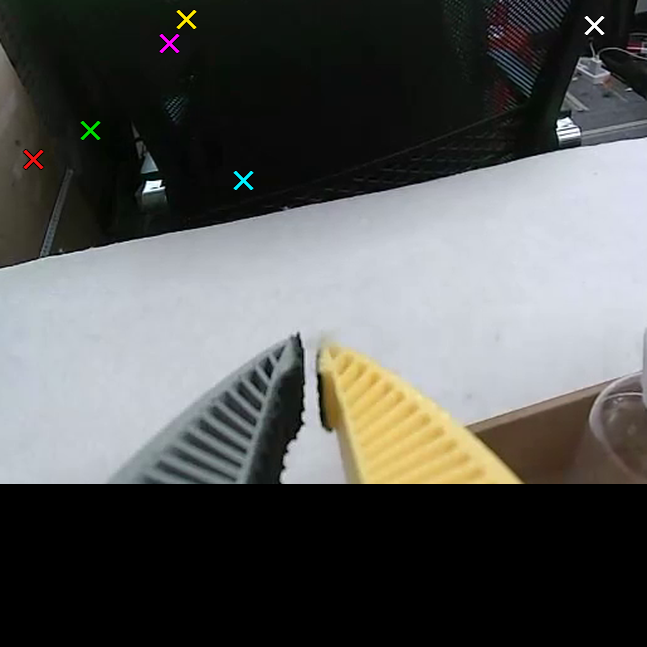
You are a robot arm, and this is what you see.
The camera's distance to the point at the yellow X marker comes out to 51.9 cm.
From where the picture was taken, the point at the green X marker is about 201.8 cm away.
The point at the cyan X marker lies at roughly 69.0 cm from the camera.
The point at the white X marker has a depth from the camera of 57.8 cm.
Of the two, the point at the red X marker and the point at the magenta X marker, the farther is the point at the red X marker.
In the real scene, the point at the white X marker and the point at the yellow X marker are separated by 40.5 cm, point to point.
